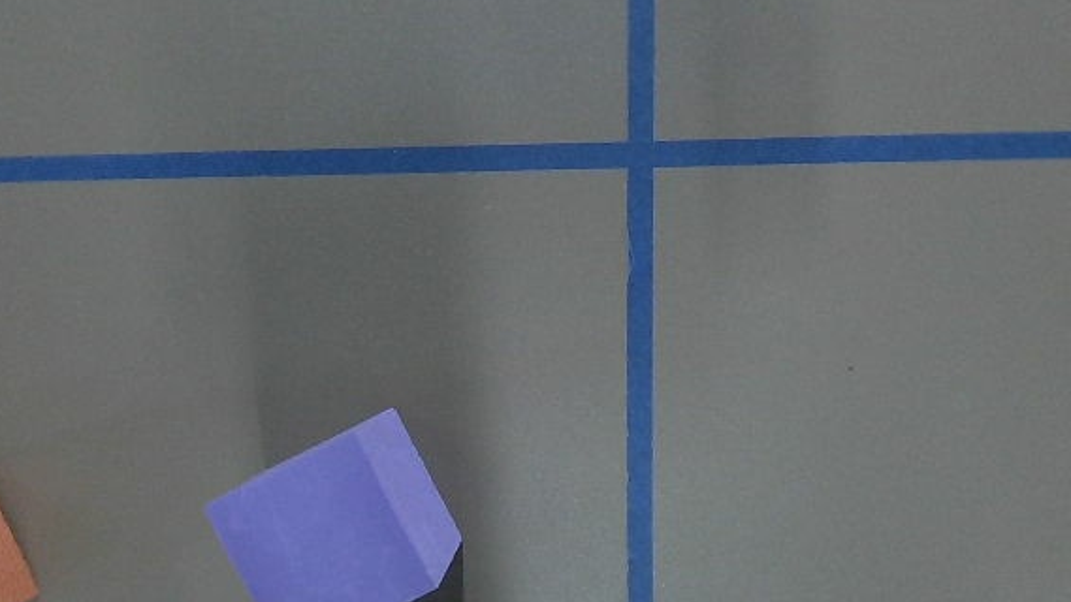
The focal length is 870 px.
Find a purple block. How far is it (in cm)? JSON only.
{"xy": [337, 535], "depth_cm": 29.4}
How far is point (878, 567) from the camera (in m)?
0.350
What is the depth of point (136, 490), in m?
0.362
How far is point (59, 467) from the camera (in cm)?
36.3
